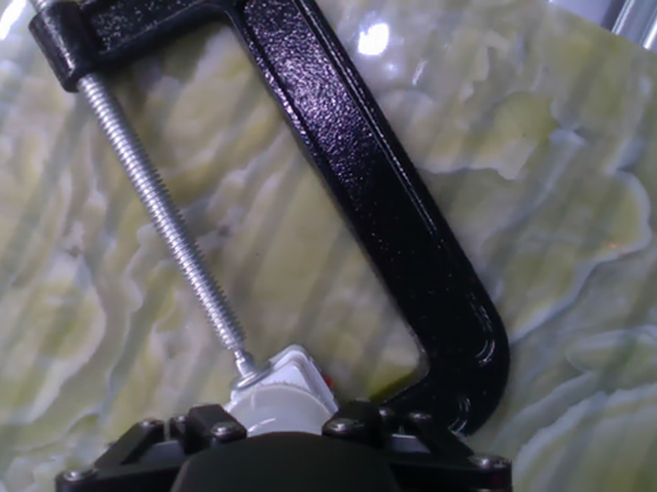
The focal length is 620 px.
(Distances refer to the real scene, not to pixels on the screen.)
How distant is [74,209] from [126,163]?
4.7 cm

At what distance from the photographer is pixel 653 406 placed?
1.124 ft

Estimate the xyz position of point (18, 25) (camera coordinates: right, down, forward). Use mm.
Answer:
(-167, -119, 325)

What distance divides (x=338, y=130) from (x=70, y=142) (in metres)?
0.14

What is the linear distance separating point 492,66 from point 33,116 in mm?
247

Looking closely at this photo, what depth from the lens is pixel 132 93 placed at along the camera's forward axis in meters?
0.33

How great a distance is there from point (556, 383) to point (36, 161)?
0.994ft

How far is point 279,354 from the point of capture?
0.32m

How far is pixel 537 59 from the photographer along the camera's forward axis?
33.7 cm

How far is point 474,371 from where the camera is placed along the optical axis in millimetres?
325

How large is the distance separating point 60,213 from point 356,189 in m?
0.16

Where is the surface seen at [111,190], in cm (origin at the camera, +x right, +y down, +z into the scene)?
(-11.7, -3.0, 32.7)

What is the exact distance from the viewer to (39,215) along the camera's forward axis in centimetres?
32.6

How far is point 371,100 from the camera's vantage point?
31.9cm

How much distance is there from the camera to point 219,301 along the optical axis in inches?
11.94

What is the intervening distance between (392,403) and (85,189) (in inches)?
7.80

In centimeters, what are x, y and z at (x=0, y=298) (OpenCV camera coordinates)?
(-17.6, 2.8, 32.5)

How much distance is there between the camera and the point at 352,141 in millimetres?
319
